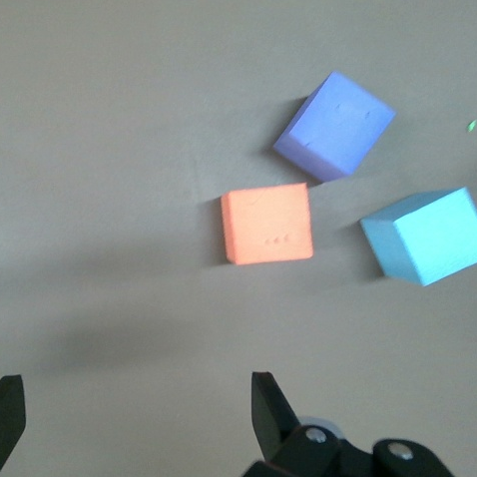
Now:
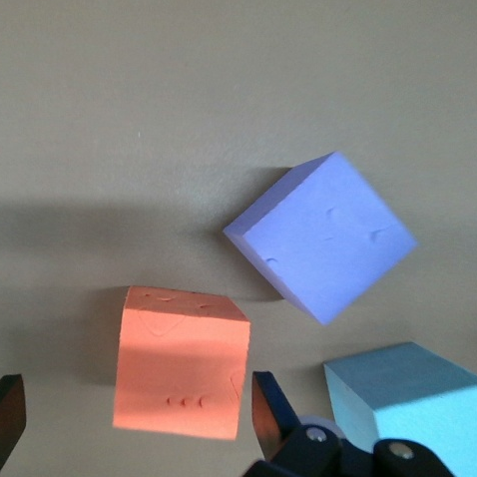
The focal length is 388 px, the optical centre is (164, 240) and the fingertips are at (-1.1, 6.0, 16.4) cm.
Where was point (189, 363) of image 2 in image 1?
[274, 216]
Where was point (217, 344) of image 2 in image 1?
[288, 201]
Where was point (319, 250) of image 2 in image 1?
[337, 131]
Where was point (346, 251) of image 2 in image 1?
[353, 128]
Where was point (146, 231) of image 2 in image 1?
[224, 157]
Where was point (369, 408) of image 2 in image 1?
[391, 221]
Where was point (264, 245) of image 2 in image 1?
[303, 136]
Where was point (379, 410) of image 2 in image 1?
[397, 219]
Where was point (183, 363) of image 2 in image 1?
[270, 217]
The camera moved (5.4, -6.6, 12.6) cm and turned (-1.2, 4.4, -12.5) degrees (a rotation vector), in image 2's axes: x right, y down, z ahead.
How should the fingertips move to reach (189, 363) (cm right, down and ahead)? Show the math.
Same point in image 1: (274, 216)
Lens distortion: small
Without the rotation = (274, 216) rotated by (1.2, -4.4, 12.5) degrees = (246, 229)
Parallax in y = 229 − 363 = -134 px
Pixels from centre = 229 − 240 = -11 px
Depth = (focal length × move down − pixels from centre × move ahead) ÷ parallax = (388 × (-6.6) − (-11) × 12.6) ÷ (-134) = (-2560.8 − (-138.6)) ÷ (-134) = -2422.2 ÷ (-134) = 18.1 cm
Right of the camera = (x − centre x) × depth ÷ focal length = (189 − 164) × 18.1 ÷ 388 = 1.2 cm
Down from the camera = (y − centre y) × depth ÷ focal length = (363 − 240) × 18.1 ÷ 388 = 5.7 cm
From the fingertips = (right, down, depth) − fingertips = (1.2, 5.7, 18.1) − (-1.1, 6.0, 16.4) = (2.3, -0.3, 1.7) cm
Would closing now pinch that exact spot? no
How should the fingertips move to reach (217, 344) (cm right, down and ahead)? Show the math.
Same point in image 1: (288, 201)
Lens distortion: small
Without the rotation = (288, 201) rotated by (1.2, -4.4, 12.5) degrees = (262, 218)
Parallax in y = 218 − 344 = -126 px
Pixels from centre = 218 − 240 = -22 px
Depth = (focal length × move down − pixels from centre × move ahead) ÷ parallax = (388 × (-6.6) − (-22) × 12.6) ÷ (-126) = (-2560.8 − (-277.2)) ÷ (-126) = -2283.6 ÷ (-126) = 18.1 cm
Right of the camera = (x − centre x) × depth ÷ focal length = (217 − 164) × 18.1 ÷ 388 = 2.5 cm
Down from the camera = (y − centre y) × depth ÷ focal length = (344 − 240) × 18.1 ÷ 388 = 4.9 cm
From the fingertips = (right, down, depth) − fingertips = (2.5, 4.9, 18.1) − (-1.1, 6.0, 16.4) = (3.6, -1.1, 1.7) cm
Would closing now pinch that exact spot? no
